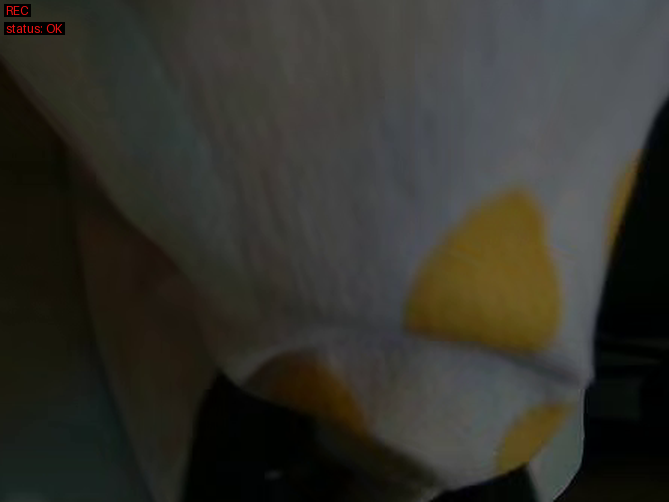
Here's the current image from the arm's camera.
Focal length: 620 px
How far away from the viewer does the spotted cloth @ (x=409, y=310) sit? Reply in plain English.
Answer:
5.5 cm from the camera.
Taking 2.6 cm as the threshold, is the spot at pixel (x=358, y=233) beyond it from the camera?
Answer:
yes
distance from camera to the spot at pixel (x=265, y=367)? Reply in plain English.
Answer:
The spot at pixel (x=265, y=367) sits about 6.0 cm away.
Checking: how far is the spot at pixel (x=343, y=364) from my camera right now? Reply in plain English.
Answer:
Somewhere near 5.8 cm.
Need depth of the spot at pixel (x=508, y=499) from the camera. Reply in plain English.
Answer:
The spot at pixel (x=508, y=499) sits about 6.6 cm away.
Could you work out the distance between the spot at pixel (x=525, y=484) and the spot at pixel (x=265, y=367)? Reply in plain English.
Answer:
Straight line: 3.0 cm.
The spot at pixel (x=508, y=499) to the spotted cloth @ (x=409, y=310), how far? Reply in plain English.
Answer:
The distance is about 2.6 cm.
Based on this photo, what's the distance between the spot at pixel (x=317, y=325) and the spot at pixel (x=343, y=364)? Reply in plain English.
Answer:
That's roughly 0.4 cm.
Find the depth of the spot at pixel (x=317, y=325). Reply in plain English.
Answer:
The spot at pixel (x=317, y=325) sits about 5.8 cm away.
